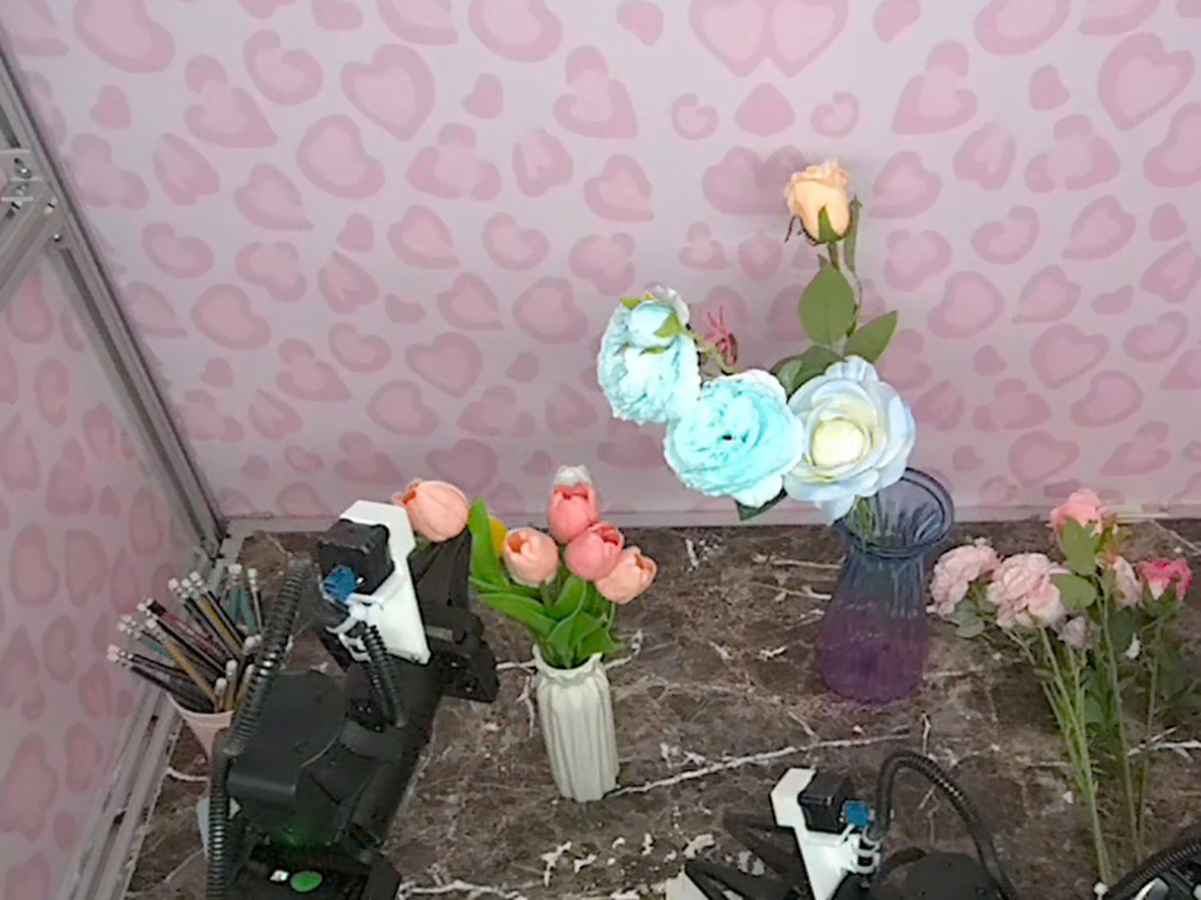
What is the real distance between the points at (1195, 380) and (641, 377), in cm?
73.5
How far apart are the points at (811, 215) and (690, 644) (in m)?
0.43
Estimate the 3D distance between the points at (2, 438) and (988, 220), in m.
0.85
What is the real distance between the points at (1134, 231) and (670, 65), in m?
0.43
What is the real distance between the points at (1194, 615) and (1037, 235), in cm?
40.9
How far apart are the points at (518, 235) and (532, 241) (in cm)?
1.4
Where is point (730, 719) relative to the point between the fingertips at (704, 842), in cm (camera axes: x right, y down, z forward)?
2.6, -7.1, 22.4
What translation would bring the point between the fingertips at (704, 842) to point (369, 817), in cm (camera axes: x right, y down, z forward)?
-18.3, -5.7, -22.5
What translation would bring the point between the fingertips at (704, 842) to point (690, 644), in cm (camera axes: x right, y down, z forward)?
-1.2, -14.0, 28.4
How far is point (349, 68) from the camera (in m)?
0.91
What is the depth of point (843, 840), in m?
0.76
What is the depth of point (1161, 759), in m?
1.04
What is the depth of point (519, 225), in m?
1.02
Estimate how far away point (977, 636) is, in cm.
113.0
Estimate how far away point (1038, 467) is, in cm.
123.1
